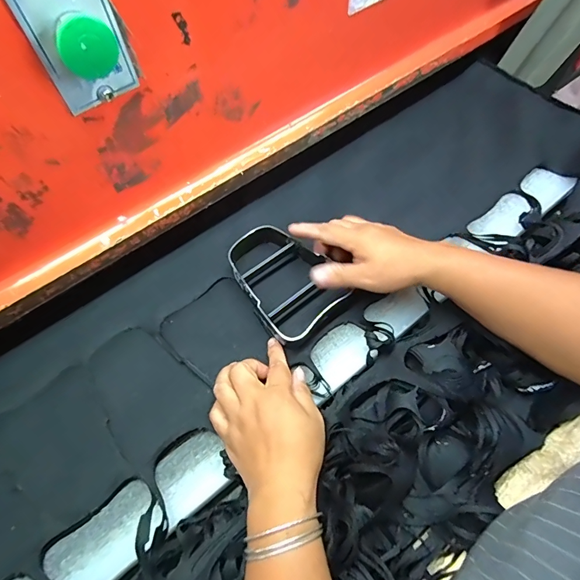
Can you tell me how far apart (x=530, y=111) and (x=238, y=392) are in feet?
1.922

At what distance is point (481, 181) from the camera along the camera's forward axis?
547 mm

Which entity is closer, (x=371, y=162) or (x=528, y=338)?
(x=528, y=338)

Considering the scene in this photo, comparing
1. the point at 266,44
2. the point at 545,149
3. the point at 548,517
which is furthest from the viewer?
the point at 545,149

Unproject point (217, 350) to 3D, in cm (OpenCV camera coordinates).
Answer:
(-7.9, 6.6, 41.6)

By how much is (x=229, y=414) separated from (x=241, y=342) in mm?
87

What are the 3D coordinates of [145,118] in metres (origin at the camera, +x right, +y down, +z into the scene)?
(-0.132, -0.158, 0.348)

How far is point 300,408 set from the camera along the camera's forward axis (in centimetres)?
34.5

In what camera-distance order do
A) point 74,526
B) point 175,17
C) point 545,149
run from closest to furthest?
point 175,17 < point 74,526 < point 545,149

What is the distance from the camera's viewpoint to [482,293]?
0.358 meters

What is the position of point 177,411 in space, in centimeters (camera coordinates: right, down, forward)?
(-11.4, 12.3, 38.3)

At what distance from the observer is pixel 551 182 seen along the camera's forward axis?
529 mm

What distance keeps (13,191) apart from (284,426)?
12.00 inches

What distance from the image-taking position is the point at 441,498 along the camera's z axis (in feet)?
1.149

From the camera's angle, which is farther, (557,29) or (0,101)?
(557,29)

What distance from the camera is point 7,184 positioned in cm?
31.2

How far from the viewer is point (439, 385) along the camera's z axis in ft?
1.210

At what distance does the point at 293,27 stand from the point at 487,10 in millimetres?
389

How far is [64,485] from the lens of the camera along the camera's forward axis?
13.85 inches

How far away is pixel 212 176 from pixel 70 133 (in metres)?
0.152

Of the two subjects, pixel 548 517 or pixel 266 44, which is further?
pixel 266 44

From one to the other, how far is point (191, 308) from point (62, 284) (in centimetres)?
13.4

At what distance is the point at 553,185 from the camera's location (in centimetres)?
52.7
